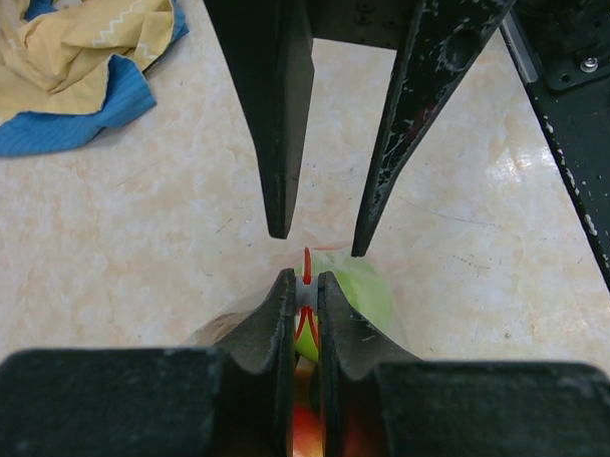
Is the point at (37, 106) further back in the scene than the point at (396, 130)? Return a boolean.
True
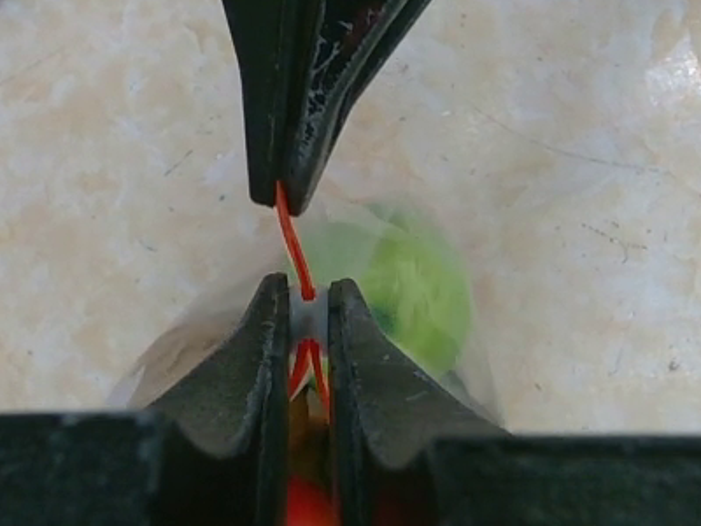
Is the point at (141, 0) further back in the scene than the point at (479, 55)? Return a boolean.
True
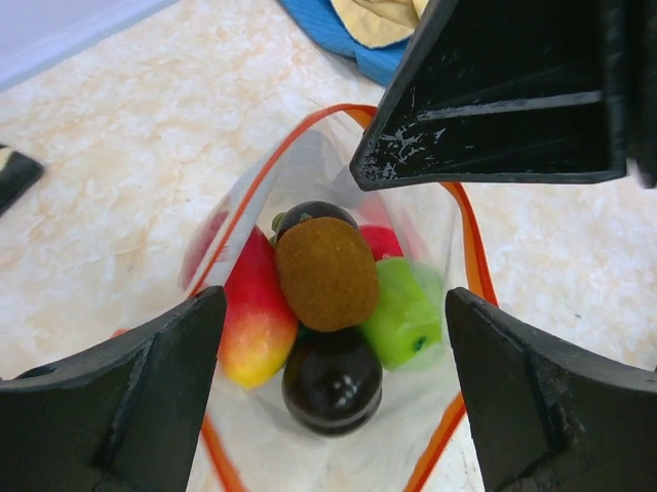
Is the point at (473, 199) further back in the scene than the point at (127, 322)? Return a boolean.
True
